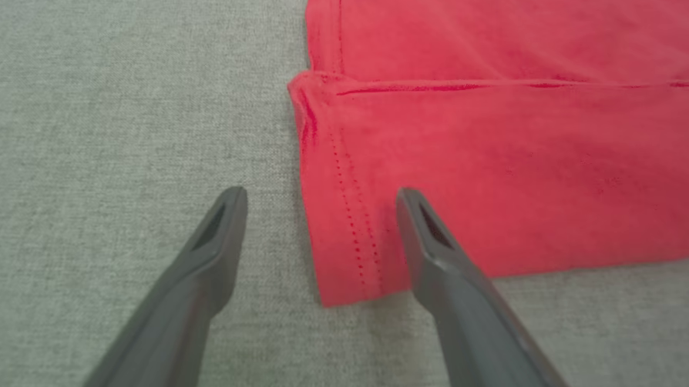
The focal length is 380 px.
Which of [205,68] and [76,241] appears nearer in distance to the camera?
[76,241]

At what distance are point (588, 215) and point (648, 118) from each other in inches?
2.34

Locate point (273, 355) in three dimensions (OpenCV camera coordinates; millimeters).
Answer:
(-20, 47, 107)

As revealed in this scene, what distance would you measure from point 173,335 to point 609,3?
10.83 inches

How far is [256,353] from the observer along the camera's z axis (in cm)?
10.6

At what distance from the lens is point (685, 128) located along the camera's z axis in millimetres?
160

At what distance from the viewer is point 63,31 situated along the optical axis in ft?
0.52

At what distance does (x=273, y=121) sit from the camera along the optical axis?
145 mm

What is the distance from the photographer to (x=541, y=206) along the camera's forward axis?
0.452 ft

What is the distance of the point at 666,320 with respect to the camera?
5.20 inches

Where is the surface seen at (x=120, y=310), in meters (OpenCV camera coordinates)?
(-0.066, 0.035, 0.105)

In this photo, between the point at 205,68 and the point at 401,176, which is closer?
the point at 401,176

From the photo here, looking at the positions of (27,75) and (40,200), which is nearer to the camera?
(40,200)

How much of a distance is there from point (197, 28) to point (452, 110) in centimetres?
12.2

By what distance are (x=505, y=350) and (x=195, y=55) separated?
0.16 metres

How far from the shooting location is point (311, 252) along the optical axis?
11.7 centimetres

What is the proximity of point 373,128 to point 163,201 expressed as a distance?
0.08 metres

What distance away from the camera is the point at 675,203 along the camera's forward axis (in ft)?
0.47

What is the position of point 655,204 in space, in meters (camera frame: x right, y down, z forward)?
(0.113, 0.004, 0.143)

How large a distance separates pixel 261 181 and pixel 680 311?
0.15m

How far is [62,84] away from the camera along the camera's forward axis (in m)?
0.14
